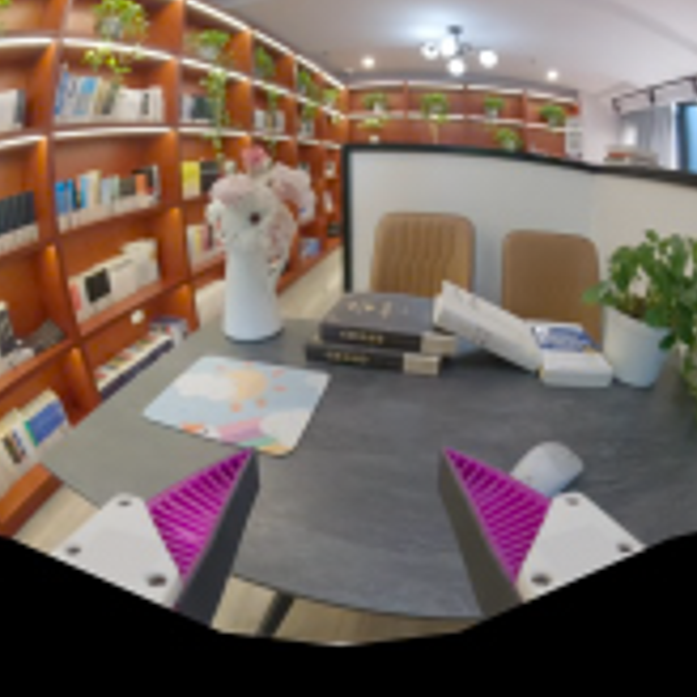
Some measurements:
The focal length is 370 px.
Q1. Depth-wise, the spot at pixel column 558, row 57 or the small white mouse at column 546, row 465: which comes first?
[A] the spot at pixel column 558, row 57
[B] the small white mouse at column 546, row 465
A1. B

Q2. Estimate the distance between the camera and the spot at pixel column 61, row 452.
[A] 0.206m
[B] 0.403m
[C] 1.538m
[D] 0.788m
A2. B

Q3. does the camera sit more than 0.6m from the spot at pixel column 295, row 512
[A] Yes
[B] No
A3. B

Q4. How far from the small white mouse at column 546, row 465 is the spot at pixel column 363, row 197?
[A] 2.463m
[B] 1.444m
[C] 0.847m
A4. B

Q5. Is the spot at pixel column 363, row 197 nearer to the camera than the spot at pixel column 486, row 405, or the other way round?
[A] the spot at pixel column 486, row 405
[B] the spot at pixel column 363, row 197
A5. A

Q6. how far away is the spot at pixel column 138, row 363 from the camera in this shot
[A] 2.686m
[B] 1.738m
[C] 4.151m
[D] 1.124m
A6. B

